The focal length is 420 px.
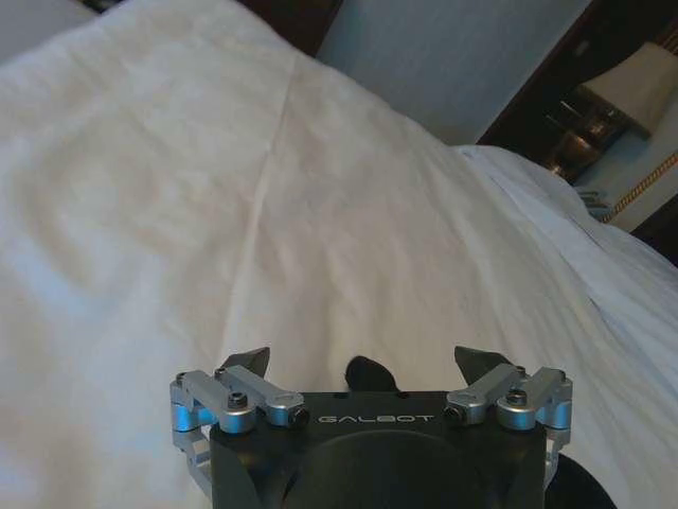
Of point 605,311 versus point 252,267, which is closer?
point 252,267

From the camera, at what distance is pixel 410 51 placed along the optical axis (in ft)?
10.014

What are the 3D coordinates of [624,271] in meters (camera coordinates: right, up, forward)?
(0.640, -0.028, 0.935)

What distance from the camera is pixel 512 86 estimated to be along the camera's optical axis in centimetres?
326.4

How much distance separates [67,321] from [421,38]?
3282 millimetres

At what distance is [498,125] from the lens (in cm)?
330.9

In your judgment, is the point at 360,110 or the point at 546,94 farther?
the point at 546,94

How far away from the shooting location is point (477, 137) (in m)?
3.468

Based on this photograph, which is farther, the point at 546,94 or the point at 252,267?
the point at 546,94

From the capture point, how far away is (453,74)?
317.4 cm

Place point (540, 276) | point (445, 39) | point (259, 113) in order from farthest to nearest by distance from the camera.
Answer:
point (445, 39)
point (540, 276)
point (259, 113)

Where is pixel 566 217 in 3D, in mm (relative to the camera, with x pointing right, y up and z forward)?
(594, 110, 1095)

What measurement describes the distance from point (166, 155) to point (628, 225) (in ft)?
7.302

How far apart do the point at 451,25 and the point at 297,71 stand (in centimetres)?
253.3

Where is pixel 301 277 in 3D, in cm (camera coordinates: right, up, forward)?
(-3.9, -1.7, 41.2)

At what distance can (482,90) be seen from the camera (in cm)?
326.4

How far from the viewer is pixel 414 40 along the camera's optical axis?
300.9 cm

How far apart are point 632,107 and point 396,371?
2.186 m

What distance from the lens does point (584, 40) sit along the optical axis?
292.9 cm

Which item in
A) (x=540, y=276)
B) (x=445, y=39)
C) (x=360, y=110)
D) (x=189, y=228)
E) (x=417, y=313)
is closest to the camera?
(x=189, y=228)

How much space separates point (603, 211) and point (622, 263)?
115.9cm

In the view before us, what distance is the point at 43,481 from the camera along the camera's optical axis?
19.8 centimetres

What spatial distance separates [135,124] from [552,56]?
3387mm
